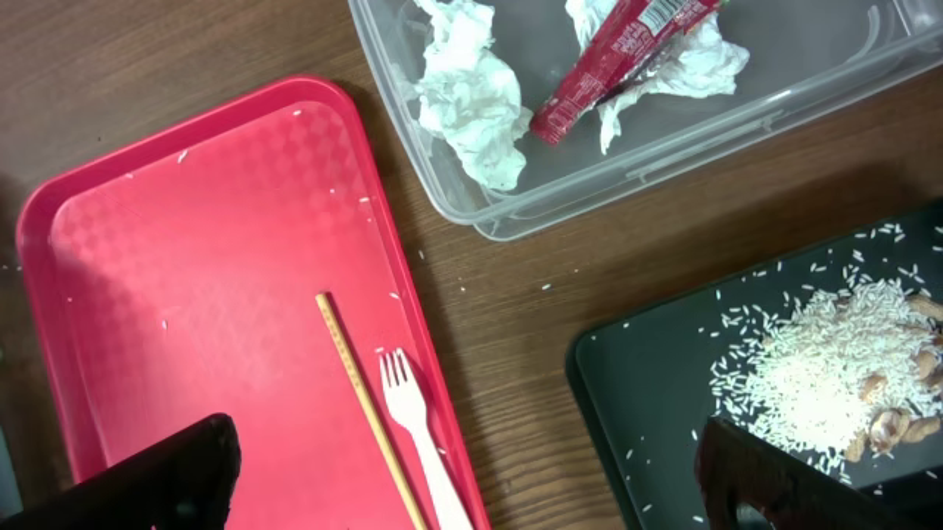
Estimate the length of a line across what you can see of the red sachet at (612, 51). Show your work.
Real span ≈ 3.8 cm
Edge pixels: (596, 33), (635, 77)
Apparent span = √((635 - 596)² + (77 - 33)²) = 59 px
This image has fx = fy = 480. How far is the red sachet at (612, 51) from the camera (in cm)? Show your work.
Distance = focal length · real span / apparent span = 480 · 3.8 / 59 = 30.9 cm
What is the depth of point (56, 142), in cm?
39.0
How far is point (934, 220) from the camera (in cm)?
29.4
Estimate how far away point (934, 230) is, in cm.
29.4
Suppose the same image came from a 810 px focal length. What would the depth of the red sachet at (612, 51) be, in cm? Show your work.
Distance = focal length · real span / apparent span = 810 · 3.8 / 59 = 52.2 cm
